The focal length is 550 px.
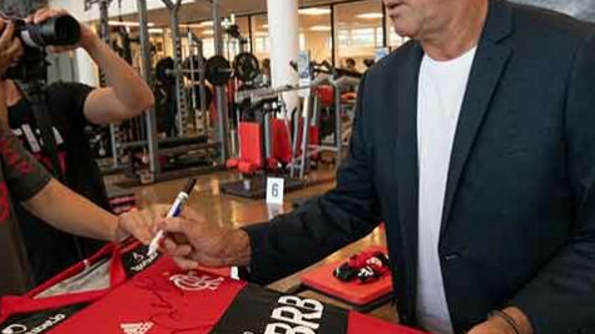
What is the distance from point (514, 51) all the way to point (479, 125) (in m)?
0.16

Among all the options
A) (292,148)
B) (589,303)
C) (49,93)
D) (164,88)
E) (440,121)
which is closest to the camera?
(589,303)

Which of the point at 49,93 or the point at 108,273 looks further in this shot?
the point at 49,93

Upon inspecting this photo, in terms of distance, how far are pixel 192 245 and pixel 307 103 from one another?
519cm

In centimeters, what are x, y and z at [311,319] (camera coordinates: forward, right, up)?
(107, 2, -29)

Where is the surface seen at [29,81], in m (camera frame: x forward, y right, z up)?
(1.85, -0.93, 0.30)

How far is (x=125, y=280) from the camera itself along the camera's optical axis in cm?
121

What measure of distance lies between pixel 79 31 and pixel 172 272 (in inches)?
39.2

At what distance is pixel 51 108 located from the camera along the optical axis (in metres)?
2.02

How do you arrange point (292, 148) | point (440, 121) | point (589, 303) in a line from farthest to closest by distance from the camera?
point (292, 148) → point (440, 121) → point (589, 303)

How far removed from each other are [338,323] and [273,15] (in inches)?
261

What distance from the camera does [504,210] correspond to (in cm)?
104

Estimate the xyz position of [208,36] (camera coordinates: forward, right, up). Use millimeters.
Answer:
(15013, -2497, 3646)

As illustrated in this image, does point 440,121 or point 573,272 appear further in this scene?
point 440,121

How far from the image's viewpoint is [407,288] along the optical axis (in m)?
1.23

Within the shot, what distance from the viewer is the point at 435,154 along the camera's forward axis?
3.75 ft

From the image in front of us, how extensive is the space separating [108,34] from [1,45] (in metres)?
5.08

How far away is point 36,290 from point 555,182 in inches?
41.0

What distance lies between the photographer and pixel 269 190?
4.91 meters

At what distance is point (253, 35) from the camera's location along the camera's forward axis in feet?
41.4

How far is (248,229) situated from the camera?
4.19ft

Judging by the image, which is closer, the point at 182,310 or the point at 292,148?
the point at 182,310

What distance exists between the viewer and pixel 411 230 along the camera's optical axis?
117 centimetres
